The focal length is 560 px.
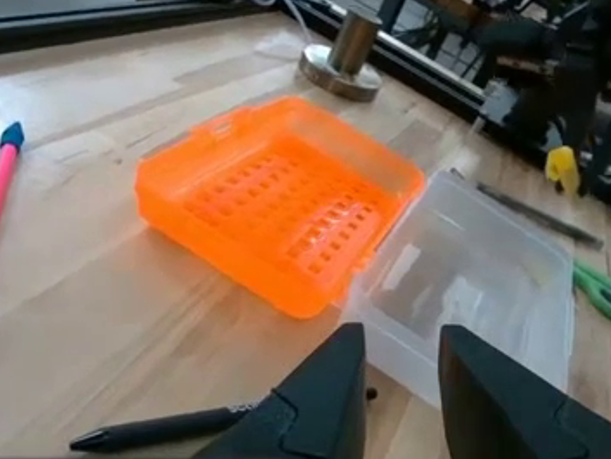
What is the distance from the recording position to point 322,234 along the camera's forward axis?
0.386 metres

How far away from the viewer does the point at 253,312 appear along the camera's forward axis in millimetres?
309

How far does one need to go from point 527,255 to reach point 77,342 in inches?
13.21

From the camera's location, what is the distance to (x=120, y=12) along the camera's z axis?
52.0cm

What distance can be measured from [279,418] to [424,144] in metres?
0.562

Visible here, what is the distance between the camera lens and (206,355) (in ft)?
0.904

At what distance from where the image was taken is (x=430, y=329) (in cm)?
35.4

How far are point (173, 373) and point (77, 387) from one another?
0.041 m

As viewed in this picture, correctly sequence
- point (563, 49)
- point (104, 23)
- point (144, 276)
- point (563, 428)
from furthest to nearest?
1. point (104, 23)
2. point (563, 49)
3. point (144, 276)
4. point (563, 428)

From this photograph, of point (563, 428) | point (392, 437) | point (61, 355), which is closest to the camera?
point (563, 428)

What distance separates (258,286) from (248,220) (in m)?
0.073

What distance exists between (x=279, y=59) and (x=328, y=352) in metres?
0.574

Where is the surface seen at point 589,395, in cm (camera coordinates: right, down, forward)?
(19.4, 11.3, 36.1)

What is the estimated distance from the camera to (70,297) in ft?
0.900

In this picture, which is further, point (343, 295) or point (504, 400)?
point (343, 295)

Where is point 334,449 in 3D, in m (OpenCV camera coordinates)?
(0.003, 0.025, 0.062)

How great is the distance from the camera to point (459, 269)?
0.424m

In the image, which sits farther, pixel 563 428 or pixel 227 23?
pixel 227 23

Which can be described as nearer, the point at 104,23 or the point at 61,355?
the point at 61,355

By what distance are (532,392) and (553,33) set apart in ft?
1.214

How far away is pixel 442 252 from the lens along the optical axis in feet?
1.434

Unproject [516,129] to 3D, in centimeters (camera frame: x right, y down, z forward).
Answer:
(27.1, -12.9, 70.0)

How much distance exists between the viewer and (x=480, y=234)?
0.452m
